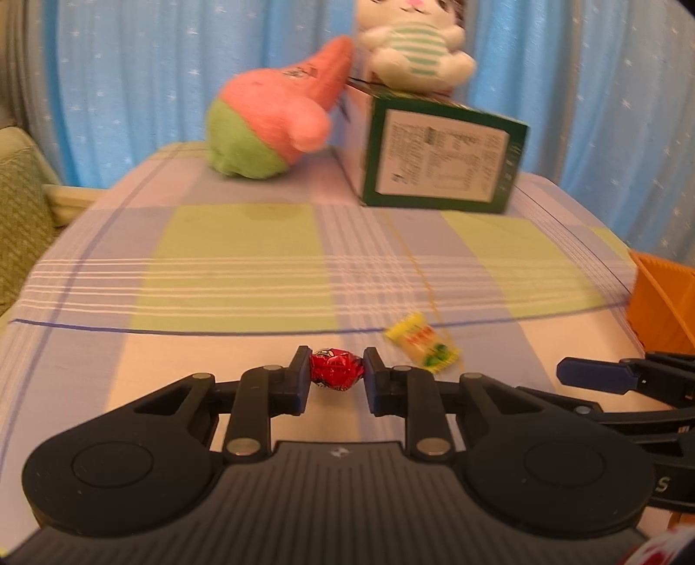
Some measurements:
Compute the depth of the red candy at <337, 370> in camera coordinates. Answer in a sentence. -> The camera is 135 millimetres from the red candy at <337, 370>.
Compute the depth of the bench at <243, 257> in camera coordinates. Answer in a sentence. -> The camera is 262 millimetres from the bench at <243, 257>.
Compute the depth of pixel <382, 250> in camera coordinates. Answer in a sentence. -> The camera is 291 millimetres from pixel <382, 250>.
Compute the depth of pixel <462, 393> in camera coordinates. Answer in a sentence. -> The camera is 91 millimetres from pixel <462, 393>.
